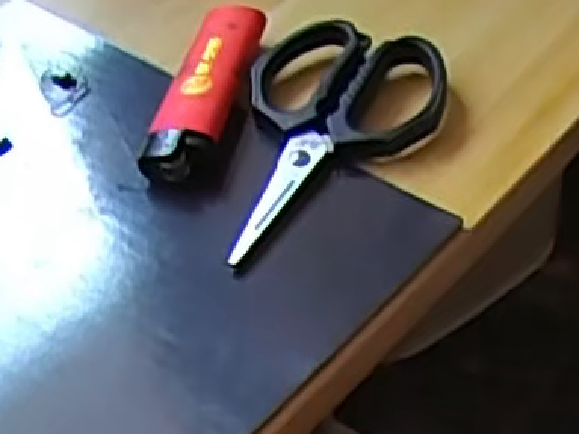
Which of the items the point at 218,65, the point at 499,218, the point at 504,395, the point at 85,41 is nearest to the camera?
the point at 499,218

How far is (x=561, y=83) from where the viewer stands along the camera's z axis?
333 millimetres

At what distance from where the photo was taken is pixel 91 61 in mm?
356

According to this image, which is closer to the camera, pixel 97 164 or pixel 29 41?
pixel 97 164

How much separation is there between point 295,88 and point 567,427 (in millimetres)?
948

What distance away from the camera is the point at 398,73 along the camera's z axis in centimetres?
34.0

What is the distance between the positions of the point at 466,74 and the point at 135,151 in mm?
111

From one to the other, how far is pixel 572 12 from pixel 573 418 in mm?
920

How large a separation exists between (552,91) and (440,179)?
0.177ft

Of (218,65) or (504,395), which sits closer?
(218,65)

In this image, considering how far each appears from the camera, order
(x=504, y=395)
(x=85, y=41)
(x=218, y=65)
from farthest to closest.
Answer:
(x=504, y=395), (x=85, y=41), (x=218, y=65)

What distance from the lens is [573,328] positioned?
130.6 cm

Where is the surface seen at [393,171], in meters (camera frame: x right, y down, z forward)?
(0.030, -0.013, 0.308)

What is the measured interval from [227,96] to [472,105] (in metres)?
0.077

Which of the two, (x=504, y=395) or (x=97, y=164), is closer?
(x=97, y=164)

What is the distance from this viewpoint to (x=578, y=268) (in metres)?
1.357

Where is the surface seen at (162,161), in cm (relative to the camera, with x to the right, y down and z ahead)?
(-3.7, -1.6, 30.7)

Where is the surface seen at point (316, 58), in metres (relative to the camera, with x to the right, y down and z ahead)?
(0.009, -0.052, 0.345)

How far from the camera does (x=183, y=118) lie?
0.321 meters

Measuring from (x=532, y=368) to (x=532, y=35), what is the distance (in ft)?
3.058

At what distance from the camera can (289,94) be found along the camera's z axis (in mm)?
344

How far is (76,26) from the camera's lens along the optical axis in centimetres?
37.5

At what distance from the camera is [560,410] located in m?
1.204
